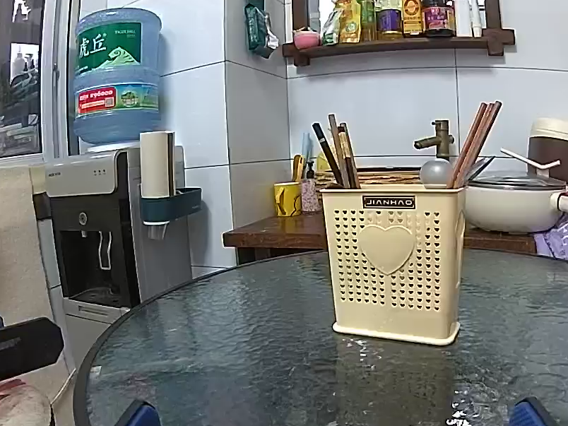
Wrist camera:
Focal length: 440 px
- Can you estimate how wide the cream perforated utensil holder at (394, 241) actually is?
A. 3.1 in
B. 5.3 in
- B
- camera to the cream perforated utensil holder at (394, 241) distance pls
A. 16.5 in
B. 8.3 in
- A
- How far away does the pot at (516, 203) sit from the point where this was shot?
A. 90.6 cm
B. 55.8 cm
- A
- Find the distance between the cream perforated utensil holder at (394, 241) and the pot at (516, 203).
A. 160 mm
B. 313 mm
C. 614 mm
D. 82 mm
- C
